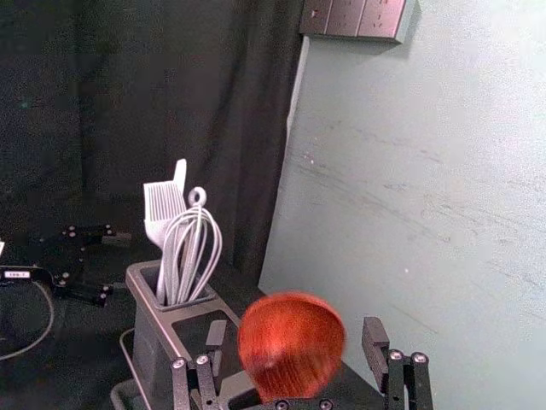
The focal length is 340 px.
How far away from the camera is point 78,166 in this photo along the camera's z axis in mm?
754

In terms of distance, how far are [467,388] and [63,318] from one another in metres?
0.718

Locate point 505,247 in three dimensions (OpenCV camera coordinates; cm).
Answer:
(40.6, 7.2, 58.0)

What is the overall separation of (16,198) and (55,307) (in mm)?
392

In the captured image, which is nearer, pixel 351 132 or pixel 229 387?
pixel 229 387

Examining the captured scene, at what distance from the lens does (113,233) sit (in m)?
0.429

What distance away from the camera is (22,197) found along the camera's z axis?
717 millimetres

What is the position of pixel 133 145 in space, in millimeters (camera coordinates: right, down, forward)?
(-332, -144, 800)

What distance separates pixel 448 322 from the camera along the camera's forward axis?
661mm

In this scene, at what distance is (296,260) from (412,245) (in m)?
0.340

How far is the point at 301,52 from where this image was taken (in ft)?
2.789

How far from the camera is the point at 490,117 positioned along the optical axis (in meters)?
0.577

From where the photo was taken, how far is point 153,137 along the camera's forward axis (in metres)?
0.814

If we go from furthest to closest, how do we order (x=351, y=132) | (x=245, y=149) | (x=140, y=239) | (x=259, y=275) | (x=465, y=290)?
(x=259, y=275) → (x=245, y=149) → (x=351, y=132) → (x=140, y=239) → (x=465, y=290)

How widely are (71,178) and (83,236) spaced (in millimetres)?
427

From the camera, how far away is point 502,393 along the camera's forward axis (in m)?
0.605

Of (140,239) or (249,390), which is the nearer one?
(249,390)

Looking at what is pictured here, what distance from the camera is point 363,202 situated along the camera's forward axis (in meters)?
0.778

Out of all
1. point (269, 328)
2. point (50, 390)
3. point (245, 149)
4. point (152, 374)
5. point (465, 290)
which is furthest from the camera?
point (245, 149)

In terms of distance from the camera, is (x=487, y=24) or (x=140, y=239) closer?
(x=487, y=24)

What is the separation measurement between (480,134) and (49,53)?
2.660 feet

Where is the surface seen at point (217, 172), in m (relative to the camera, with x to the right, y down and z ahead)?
(-0.151, -0.092, 0.921)

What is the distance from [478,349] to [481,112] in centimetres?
43.8
